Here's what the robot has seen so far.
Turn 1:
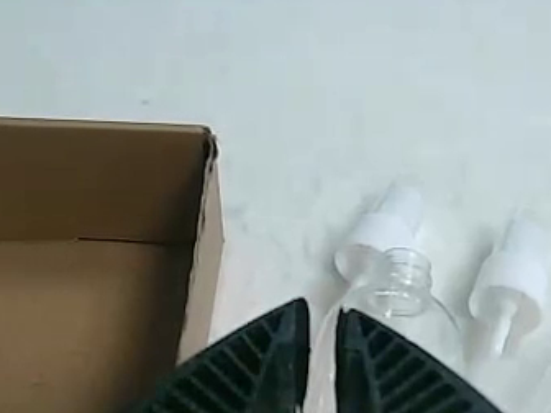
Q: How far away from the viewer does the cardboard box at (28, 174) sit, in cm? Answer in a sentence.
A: Along the camera's viewing axis, the cardboard box at (28, 174) is 26 centimeters out.
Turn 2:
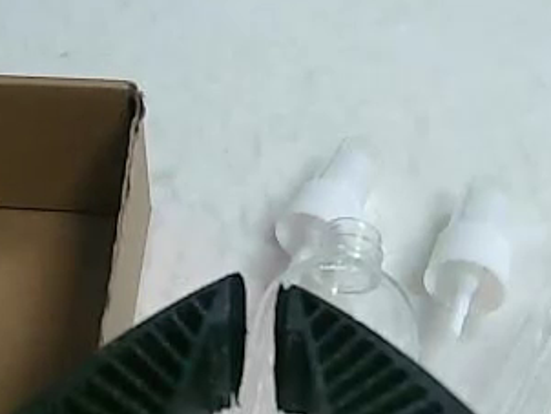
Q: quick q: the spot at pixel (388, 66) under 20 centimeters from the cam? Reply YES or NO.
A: NO
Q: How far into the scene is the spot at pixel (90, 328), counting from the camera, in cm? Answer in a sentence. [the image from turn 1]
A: Measured from the camera, the spot at pixel (90, 328) is 27 centimeters away.
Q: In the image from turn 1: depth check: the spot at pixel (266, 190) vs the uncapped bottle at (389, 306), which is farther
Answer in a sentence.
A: Depth comparison of the spot at pixel (266, 190) and the uncapped bottle at (389, 306): the farther is the spot at pixel (266, 190).
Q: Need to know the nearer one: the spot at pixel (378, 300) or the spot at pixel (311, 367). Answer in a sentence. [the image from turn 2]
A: Looking at the spot at pixel (378, 300) and the spot at pixel (311, 367), what sits nearer the lens is the spot at pixel (311, 367).
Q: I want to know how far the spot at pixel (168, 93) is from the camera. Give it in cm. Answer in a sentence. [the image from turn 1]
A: Measured from the camera, the spot at pixel (168, 93) is 37 centimeters away.
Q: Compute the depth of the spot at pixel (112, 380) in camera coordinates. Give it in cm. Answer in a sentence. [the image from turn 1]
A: The distance from the camera to the spot at pixel (112, 380) is 25 centimeters.
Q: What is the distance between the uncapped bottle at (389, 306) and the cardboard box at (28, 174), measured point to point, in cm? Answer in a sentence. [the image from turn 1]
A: The distance of the uncapped bottle at (389, 306) from the cardboard box at (28, 174) is about 13 centimeters.
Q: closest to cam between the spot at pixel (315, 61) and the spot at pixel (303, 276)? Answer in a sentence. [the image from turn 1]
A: Between the spot at pixel (303, 276) and the spot at pixel (315, 61), the nearer to the camera turns out to be the spot at pixel (303, 276).
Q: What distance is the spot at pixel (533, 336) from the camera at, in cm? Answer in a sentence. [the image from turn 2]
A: The distance between the lens and the spot at pixel (533, 336) is 26 centimeters.
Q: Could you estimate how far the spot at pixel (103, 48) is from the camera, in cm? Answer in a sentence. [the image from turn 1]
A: Seen from the camera, the spot at pixel (103, 48) lies at a depth of 40 centimeters.
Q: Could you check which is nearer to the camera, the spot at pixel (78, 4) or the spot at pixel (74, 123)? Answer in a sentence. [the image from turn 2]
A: Looking at the spot at pixel (78, 4) and the spot at pixel (74, 123), the camera sits closer to the spot at pixel (74, 123).
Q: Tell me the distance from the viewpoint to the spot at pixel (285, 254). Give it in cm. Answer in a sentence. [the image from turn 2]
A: In camera coordinates, the spot at pixel (285, 254) has a depth of 28 centimeters.
